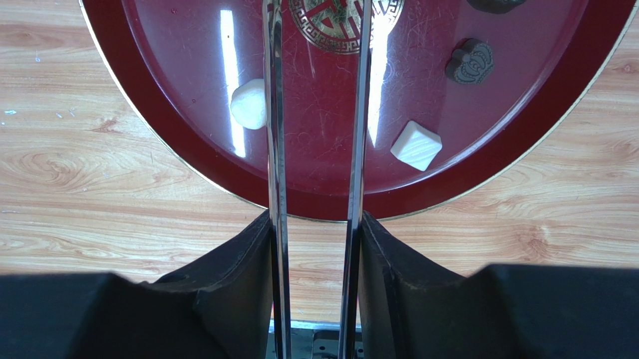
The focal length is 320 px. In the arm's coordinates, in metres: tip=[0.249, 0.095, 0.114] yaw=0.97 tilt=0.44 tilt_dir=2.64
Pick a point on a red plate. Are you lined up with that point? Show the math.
Red plate: at (450, 112)
Going straight down, the gripper lands at: (322, 144)
Gap right in the picture ≈ 0.089 m
Gap up in the picture ≈ 0.024 m
Picture right, in the arm's axes = (cos(yaw), sin(yaw)) = (cos(0.97), sin(0.97)) = (0.565, 0.825)
Picture up, in the arm's axes = (-sin(yaw), cos(yaw)) = (-0.825, 0.565)
Move = gap right * picture right + gap up * picture up = 0.089 * (0.565, 0.825) + 0.024 * (-0.825, 0.565) = (0.030, 0.087) m
Goal = tip + move = (0.249, 0.095) + (0.030, 0.087) = (0.279, 0.182) m
Length of the move = sqrt(0.030^2 + 0.087^2) = 0.092 m
Lined up (within 0.02 m)? 0.092 >= 0.02, so no
